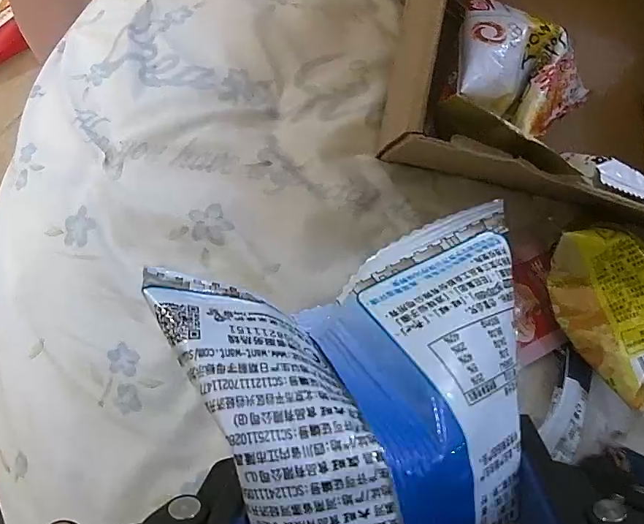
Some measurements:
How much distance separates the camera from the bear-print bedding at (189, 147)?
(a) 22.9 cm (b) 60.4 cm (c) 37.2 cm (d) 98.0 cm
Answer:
(a) 22.9 cm
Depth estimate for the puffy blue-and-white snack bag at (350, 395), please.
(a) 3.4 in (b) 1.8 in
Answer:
(a) 3.4 in
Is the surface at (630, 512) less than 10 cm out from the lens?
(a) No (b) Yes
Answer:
(b) Yes
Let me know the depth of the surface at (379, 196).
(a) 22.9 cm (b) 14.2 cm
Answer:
(a) 22.9 cm
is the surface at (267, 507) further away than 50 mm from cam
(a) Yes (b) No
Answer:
(a) Yes
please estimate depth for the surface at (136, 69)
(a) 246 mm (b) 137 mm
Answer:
(a) 246 mm
